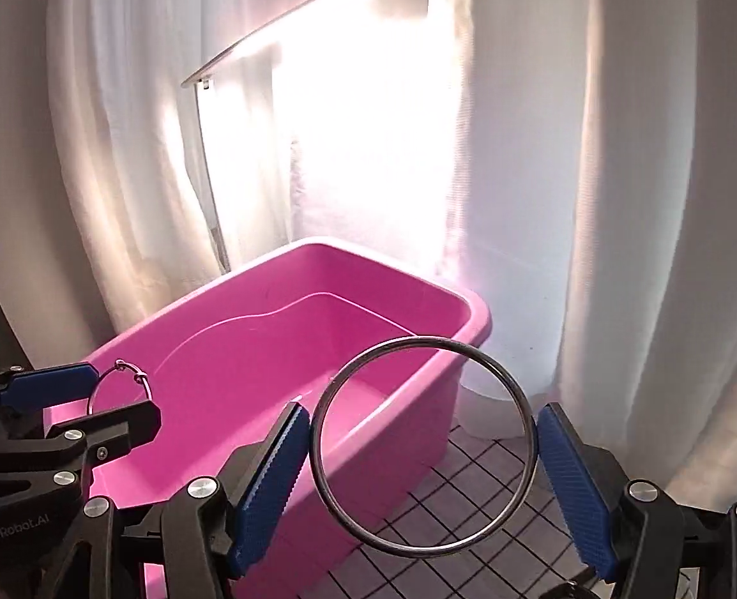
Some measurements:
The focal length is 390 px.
Compute the depth difference, the point at (282, 94) minus the point at (437, 170). I need it in centimeters.
=> Just about 18.9 cm.
Can you tell if the point at (100, 334) is closer to the camera than the point at (507, 125)?
=> no
Hey, which is nearer the camera, the point at (631, 399) or the point at (350, 216)?
=> Looks like the point at (631, 399).
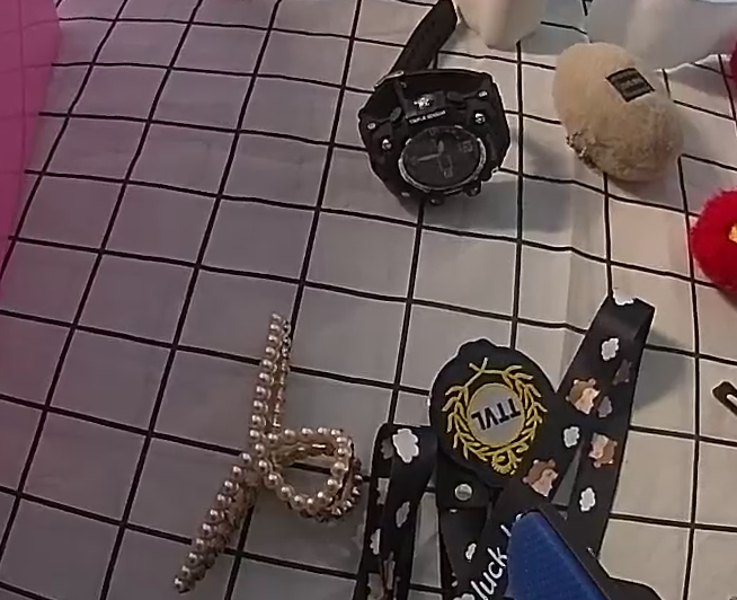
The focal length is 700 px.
Can you tell if the point at (311, 178) is closer to the camera than the point at (16, 468)?
=> no
Hey, which is nearer the camera, the point at (676, 115) or the point at (7, 451)?
=> Looks like the point at (7, 451).
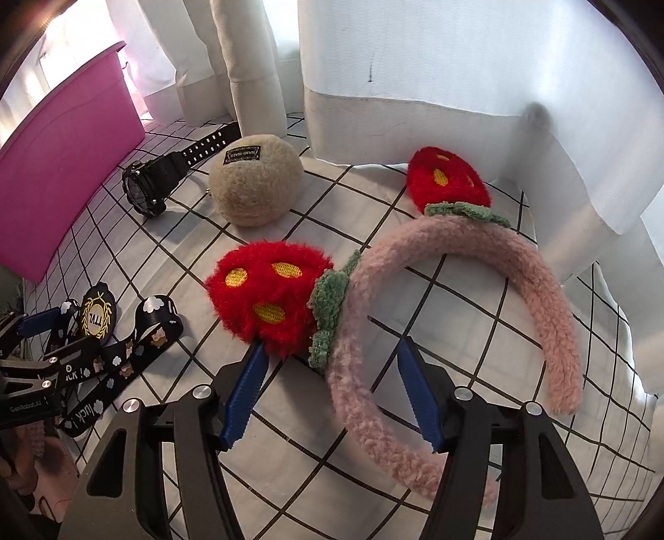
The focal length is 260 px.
Can you tell if the point at (206, 190) is closer to the camera than the point at (123, 285)?
=> no
Hey, which is nearer the camera, the point at (374, 501) or the point at (394, 168)?
=> Looks like the point at (374, 501).
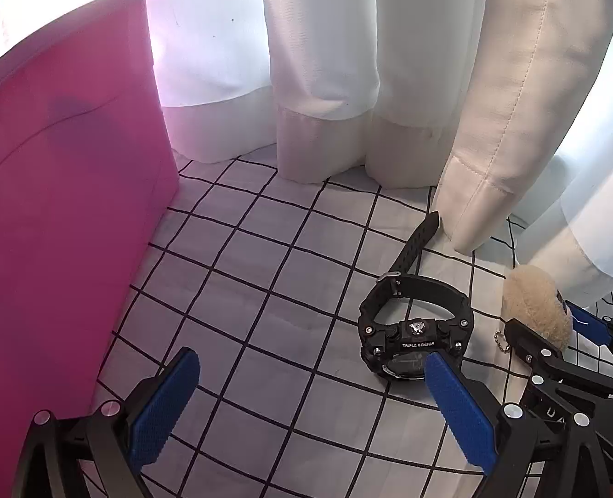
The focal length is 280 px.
Can you tell if the point at (498, 149) is closer to the camera than the point at (388, 245)?
=> yes
Hey, which is nearer the camera, the point at (271, 388) or the point at (539, 391)?
=> Looks like the point at (539, 391).
